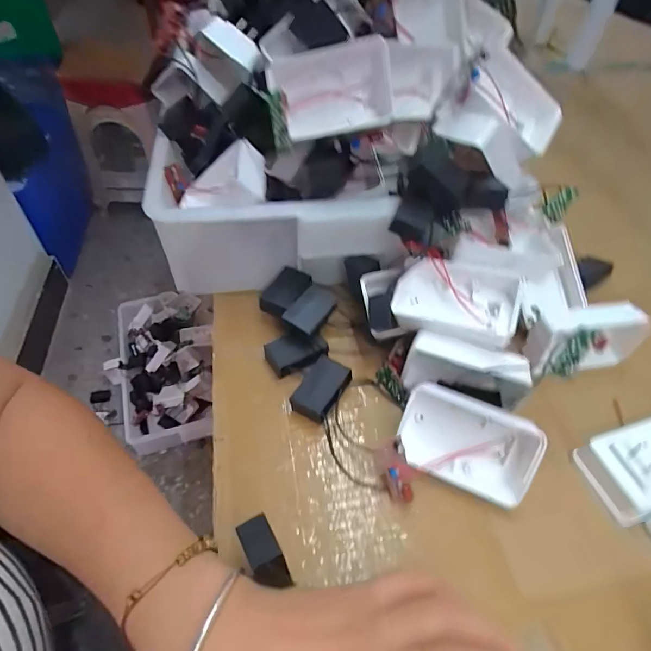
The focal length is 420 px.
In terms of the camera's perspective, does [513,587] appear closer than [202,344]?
Yes

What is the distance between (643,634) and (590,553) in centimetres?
4.5

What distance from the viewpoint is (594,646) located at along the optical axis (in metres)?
0.242

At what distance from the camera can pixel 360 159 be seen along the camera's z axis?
0.358 metres

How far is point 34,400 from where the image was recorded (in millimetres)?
261

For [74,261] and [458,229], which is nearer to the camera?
[458,229]

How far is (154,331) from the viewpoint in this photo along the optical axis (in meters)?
1.239

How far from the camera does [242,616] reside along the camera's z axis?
0.612 feet

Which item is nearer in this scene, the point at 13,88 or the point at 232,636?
the point at 232,636

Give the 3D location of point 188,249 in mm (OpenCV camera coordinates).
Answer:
(-114, -63, 352)

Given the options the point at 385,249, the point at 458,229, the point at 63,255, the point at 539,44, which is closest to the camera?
the point at 458,229

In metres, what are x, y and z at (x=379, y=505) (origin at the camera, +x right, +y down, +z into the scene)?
(0.036, 0.122, 0.287)

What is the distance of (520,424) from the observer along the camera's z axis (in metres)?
0.277

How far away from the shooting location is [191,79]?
1.372ft

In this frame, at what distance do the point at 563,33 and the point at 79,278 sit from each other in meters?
1.679

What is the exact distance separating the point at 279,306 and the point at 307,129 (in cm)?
14.2

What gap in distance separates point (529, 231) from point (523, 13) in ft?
3.222

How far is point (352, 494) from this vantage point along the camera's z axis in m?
0.291

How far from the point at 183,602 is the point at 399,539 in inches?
5.48

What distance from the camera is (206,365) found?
44.10 inches

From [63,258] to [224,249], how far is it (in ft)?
4.840

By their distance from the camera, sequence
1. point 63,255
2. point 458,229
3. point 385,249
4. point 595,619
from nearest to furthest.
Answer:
point 595,619
point 458,229
point 385,249
point 63,255

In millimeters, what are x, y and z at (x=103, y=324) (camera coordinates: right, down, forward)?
(-740, -3, 1405)
